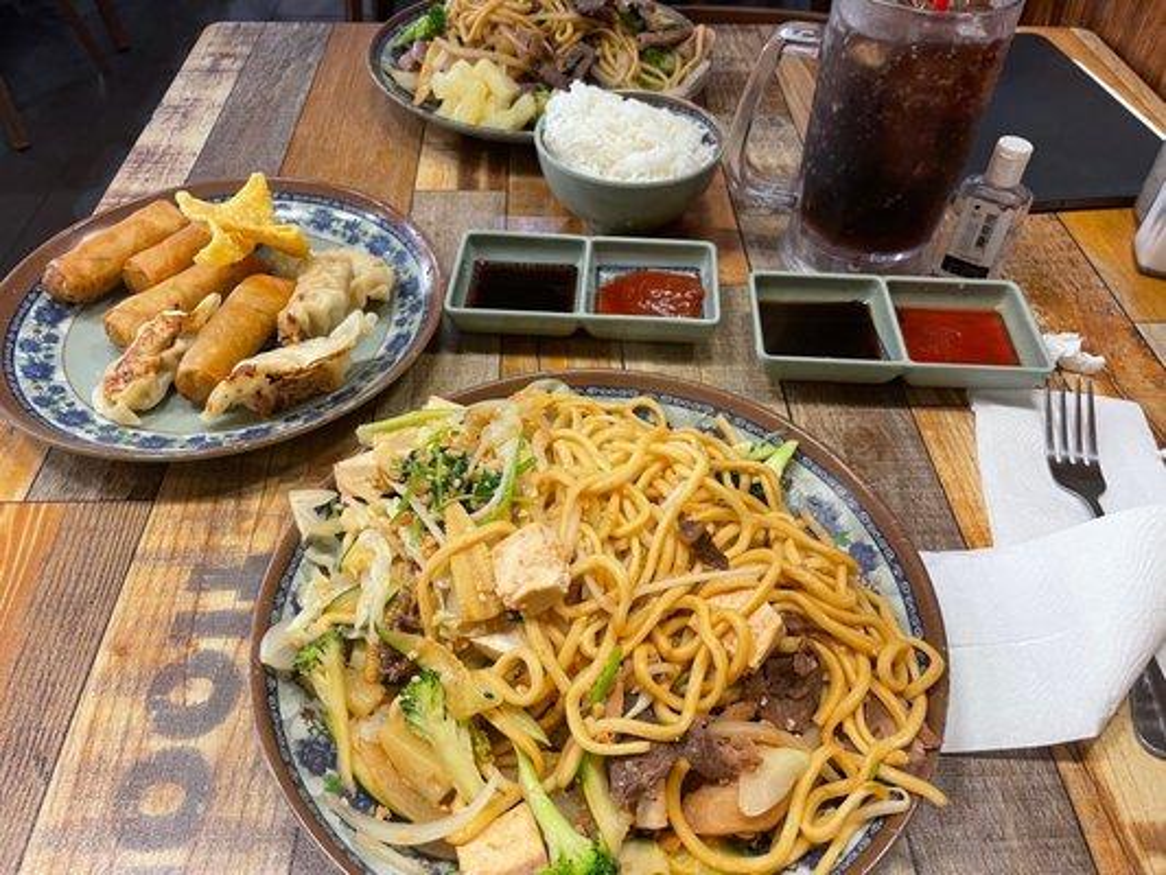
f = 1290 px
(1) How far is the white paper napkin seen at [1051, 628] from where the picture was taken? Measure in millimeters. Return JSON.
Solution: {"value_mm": 541}
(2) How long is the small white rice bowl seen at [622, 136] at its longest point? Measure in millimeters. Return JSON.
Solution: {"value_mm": 102}
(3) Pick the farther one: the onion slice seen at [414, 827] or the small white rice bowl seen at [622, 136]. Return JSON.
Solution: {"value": "small white rice bowl"}
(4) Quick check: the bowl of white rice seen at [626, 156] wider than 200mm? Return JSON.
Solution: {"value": false}
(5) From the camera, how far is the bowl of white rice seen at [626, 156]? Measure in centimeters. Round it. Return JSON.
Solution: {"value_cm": 74}
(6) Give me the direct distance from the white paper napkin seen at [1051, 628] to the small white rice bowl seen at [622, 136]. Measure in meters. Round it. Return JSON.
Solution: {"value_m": 0.37}
